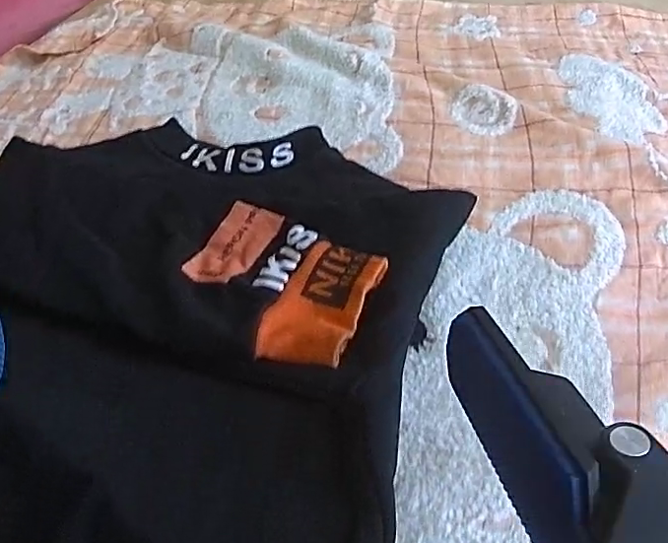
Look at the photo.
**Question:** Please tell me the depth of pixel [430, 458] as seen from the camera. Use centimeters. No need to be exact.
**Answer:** 31 cm

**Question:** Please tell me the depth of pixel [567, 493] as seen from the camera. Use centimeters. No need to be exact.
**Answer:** 8 cm

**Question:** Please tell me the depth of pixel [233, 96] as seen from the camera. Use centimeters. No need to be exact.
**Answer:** 56 cm

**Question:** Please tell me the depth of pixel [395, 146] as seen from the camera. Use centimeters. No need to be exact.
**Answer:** 48 cm

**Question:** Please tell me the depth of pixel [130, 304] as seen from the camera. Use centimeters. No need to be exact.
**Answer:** 36 cm

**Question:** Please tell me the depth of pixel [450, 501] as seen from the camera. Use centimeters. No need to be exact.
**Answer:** 29 cm

